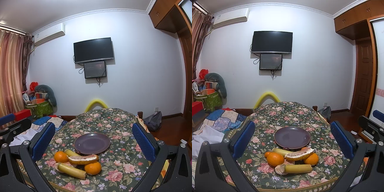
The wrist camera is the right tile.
### How far back from the lens is the floral tablecloth at <292, 113>? In inches, please.
Roughly 31.5 inches from the viewpoint.

### For the patchwork quilt at <223, 119> and the empty purple plate at <291, 137>, whose distance to the camera is larger?
I'd go with the patchwork quilt.

### The pomelo wedge at <299, 154> — depth? In inches, please.
Close to 11.2 inches.

### Relative to the camera, is the point at <363, 103> nearer than the point at <293, 173>? Return a boolean.
false

### does the camera sit more than 20 inches from the point at <228, 41>
Return a boolean.
true

### Next, the distance between the point at <263, 89> and the point at <228, 41>. In inches, please.
About 50.4 inches.

### How far from the camera would you say the point at <263, 89> is? In inches, please.
Looks like 65.3 inches.

